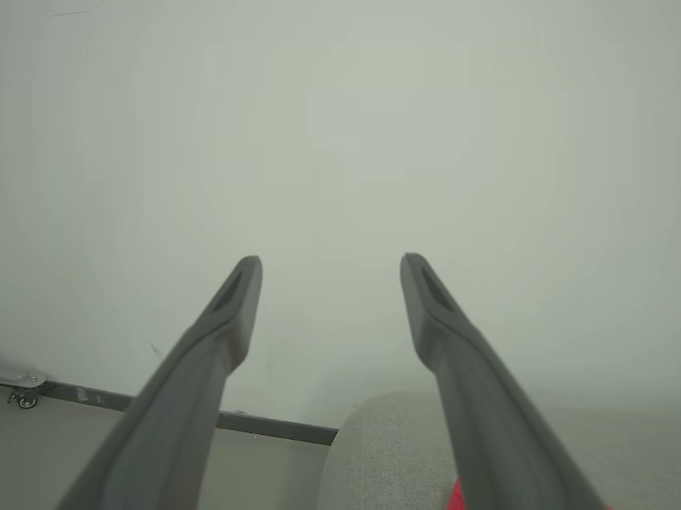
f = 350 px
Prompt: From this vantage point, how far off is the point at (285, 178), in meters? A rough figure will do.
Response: About 0.65 meters from the camera.

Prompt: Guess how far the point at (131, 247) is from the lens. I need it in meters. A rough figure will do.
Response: 0.71 meters from the camera.

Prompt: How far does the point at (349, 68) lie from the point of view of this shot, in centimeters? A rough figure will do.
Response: The point at (349, 68) sits about 57 centimeters away.

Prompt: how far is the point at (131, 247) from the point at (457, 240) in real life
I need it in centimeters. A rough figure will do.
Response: Looks like 65 centimeters.

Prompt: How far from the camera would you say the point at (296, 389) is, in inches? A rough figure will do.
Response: Roughly 31 inches from the viewpoint.

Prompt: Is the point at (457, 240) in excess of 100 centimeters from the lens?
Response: No

